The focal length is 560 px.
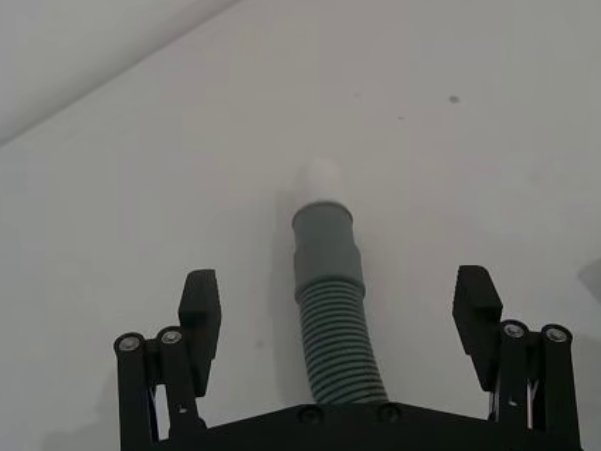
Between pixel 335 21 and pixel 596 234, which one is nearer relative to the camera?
pixel 596 234

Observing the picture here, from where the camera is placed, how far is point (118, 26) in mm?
331

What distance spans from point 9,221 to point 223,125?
110mm

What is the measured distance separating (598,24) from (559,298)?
174 mm

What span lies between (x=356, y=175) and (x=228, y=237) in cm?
6.4

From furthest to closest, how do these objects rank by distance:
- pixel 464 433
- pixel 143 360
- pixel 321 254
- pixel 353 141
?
pixel 353 141, pixel 321 254, pixel 143 360, pixel 464 433

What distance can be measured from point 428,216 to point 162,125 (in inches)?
5.70

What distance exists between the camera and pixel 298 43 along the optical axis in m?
0.318

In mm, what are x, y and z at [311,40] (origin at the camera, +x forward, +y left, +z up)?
(318, -6, 106)

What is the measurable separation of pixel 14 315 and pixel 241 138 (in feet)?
0.417

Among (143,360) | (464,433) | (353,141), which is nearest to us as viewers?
(464,433)

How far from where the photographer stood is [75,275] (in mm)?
237

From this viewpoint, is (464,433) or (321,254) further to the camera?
(321,254)

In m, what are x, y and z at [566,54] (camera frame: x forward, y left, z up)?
(0.282, -0.137, 0.088)

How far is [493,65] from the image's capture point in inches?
11.25

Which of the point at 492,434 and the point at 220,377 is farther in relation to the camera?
the point at 220,377

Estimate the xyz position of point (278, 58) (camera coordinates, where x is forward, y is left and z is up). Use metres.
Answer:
(0.311, 0.012, 0.093)

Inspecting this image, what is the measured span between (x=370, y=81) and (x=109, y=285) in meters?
0.163

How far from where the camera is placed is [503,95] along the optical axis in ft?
0.892

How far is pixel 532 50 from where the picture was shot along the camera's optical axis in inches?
11.36

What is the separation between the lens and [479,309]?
0.474 feet

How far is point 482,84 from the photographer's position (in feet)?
0.915

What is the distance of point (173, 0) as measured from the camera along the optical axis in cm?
34.6
